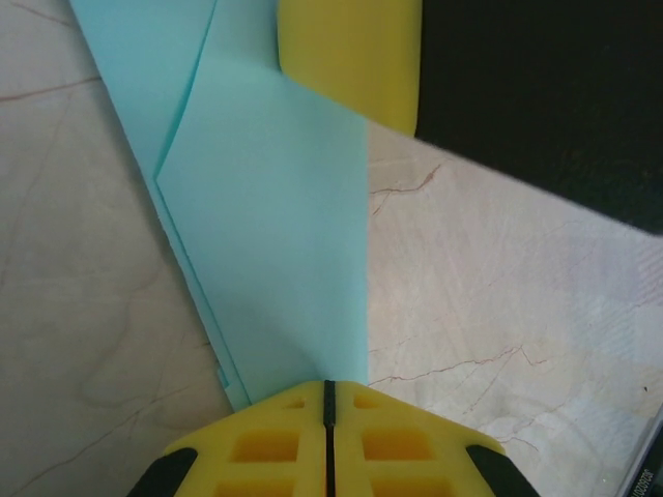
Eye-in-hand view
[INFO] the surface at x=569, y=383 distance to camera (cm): 20
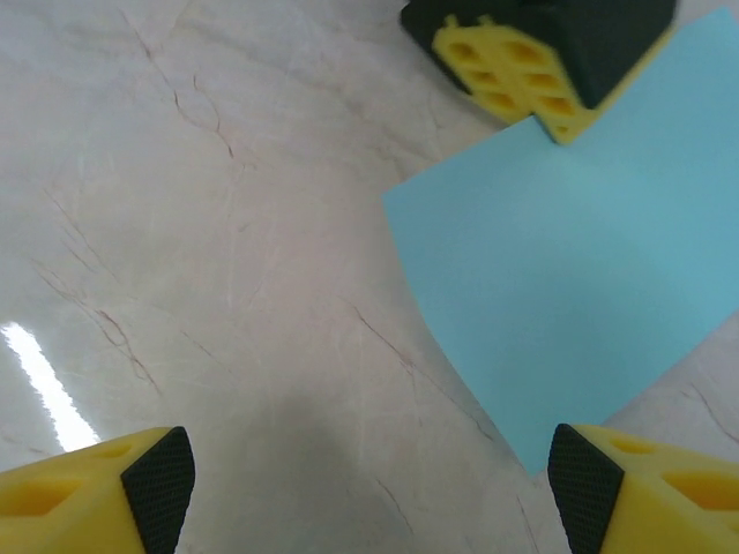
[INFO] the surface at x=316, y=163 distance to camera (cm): 16
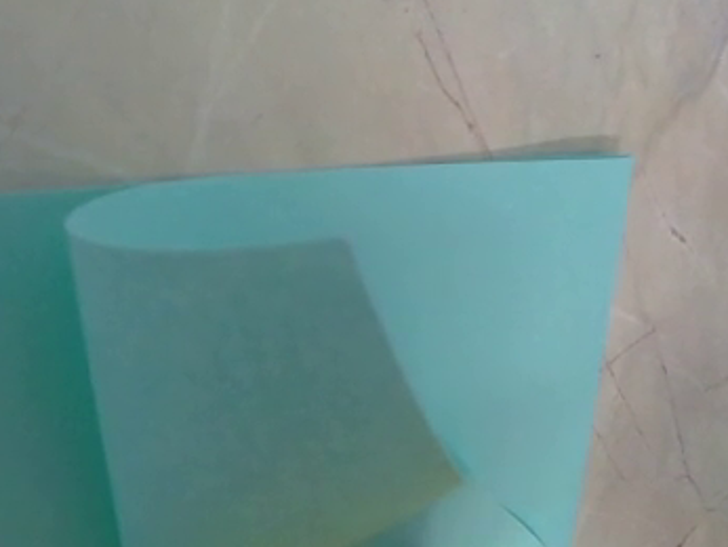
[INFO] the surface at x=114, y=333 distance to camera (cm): 6
